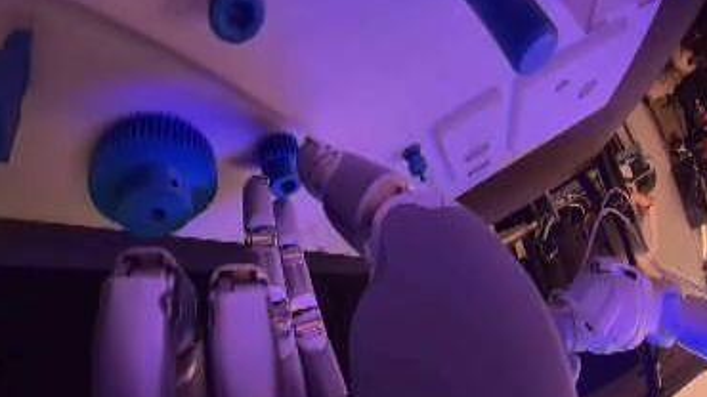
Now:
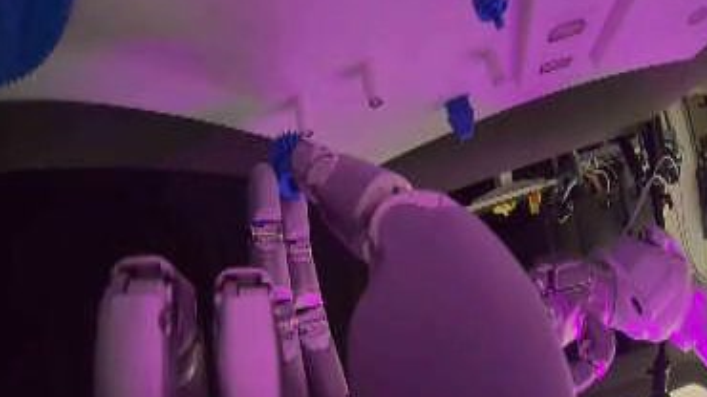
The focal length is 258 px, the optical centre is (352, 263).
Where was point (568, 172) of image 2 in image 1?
[545, 213]
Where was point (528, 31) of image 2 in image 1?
[450, 162]
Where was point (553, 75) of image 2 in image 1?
[479, 173]
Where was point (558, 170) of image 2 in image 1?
[538, 212]
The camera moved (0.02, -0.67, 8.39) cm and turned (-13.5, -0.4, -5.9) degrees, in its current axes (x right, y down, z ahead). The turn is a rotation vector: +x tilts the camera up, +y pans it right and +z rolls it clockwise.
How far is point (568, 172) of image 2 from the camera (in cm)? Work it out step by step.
Same point in image 1: (545, 213)
Lens distortion: too large to triangulate
Depth by eye ~ 98.8 cm
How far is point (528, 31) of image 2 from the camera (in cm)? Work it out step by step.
Same point in image 1: (450, 162)
Lens distortion: too large to triangulate
Depth by eye ~ 9.4 cm
